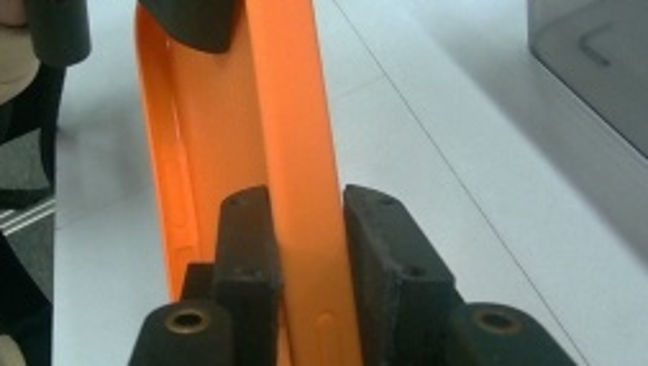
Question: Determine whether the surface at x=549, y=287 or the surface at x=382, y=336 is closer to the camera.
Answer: the surface at x=382, y=336

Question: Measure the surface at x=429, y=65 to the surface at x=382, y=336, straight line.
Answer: 0.237 meters

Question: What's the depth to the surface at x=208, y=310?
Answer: 0.068 meters

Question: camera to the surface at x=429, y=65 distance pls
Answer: 0.293 meters

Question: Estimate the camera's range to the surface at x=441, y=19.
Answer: 0.312 meters

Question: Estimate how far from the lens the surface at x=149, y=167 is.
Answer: 0.306 meters

